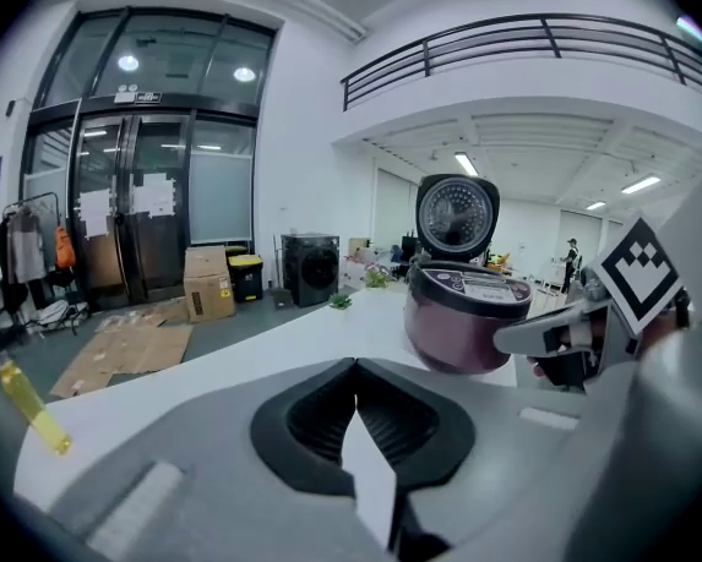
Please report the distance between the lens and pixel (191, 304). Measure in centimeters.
Its depth is about 153.0 centimeters.

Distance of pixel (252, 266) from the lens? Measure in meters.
Pixel (252, 266) sits about 2.132 meters away.

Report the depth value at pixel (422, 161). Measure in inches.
Around 145.6 inches.

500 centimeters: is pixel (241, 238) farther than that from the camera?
No.

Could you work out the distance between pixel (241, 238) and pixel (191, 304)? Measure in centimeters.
I get 131.3 centimeters.

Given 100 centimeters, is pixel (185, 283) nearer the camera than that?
No.

